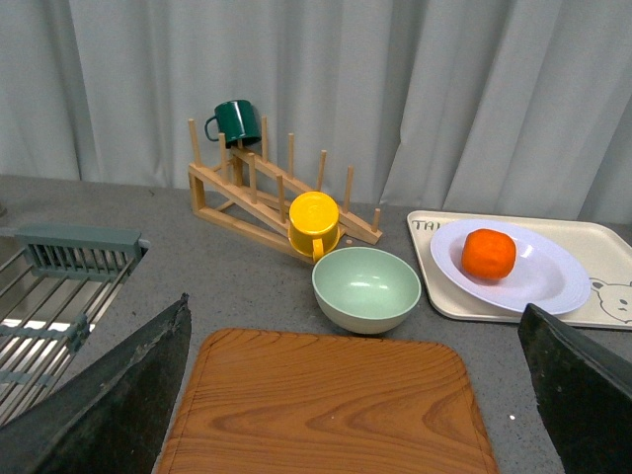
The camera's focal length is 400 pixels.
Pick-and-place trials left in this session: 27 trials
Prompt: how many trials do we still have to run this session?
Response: 27 trials

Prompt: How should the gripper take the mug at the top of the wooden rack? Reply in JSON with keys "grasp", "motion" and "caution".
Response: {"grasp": "hold the handle or the rim with a firm, moderate grip", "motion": "lift it clear of the pegs before moving sideways", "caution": "don't knock the rack or the other mug"}

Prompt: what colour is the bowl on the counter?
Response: pale green

Prompt: camera distance: the surface at (478, 150) less than the surface at (455, 441)? Reply YES or NO.
Response: NO

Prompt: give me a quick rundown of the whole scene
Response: A dark grey counter in front of a pale curtain holds a wooden peg rack with two mugs, a bowl, and a tray carrying a plate with an orange item on it. A brown wood-grain board sits in front, and there's a slatted metal rack at the left. Dark gripper fingers show at both lower edges.

Prompt: Any idea how far the surface at (479, 390) is from the plate at (538, 285)? Measure in mm. Digits only.
Response: 246

Prompt: What's the difference between how far the surface at (122, 224) is and how far the beige bear tray at (602, 314) is from the camera? Measure in mm. Digits only.
Response: 125

Prompt: Report the depth value at the plate at (538, 285). Measure in mm. Digits only.
Response: 591

